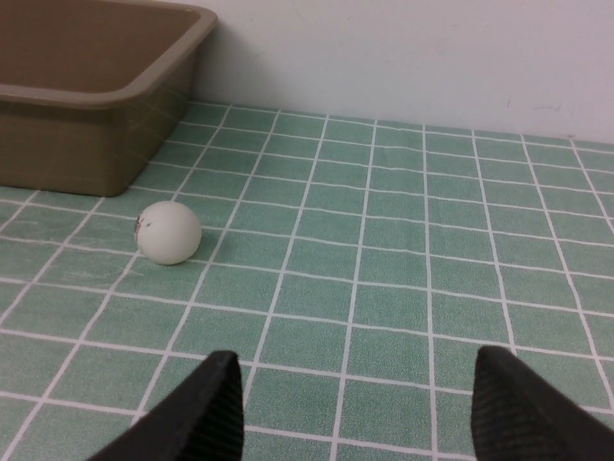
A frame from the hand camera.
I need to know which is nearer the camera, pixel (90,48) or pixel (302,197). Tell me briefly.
Out of pixel (90,48) and pixel (302,197), closest to the camera is pixel (302,197).
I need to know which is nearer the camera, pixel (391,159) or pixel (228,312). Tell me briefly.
Out of pixel (391,159) and pixel (228,312), closest to the camera is pixel (228,312).
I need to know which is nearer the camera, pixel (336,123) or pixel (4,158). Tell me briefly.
Out of pixel (336,123) and pixel (4,158), closest to the camera is pixel (4,158).
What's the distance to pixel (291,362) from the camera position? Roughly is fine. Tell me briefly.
The estimated depth of pixel (291,362) from the camera is 31cm.
